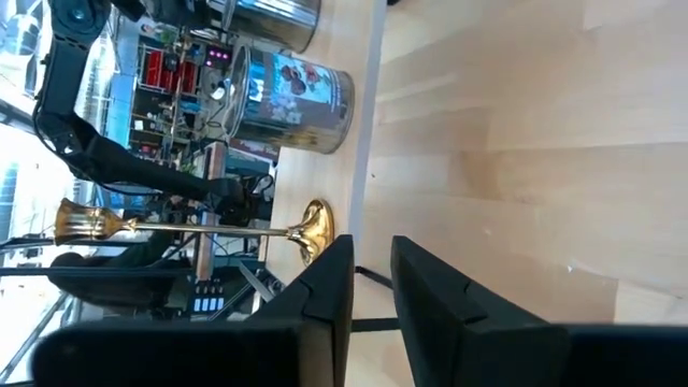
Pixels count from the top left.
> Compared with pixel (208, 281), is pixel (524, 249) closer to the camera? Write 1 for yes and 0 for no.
1
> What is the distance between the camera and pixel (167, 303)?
200 centimeters
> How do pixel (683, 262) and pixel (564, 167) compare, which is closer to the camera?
pixel (683, 262)
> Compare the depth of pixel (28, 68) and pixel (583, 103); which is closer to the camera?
pixel (583, 103)
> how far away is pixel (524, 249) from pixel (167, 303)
215 centimeters
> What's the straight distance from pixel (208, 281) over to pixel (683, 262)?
215 centimeters
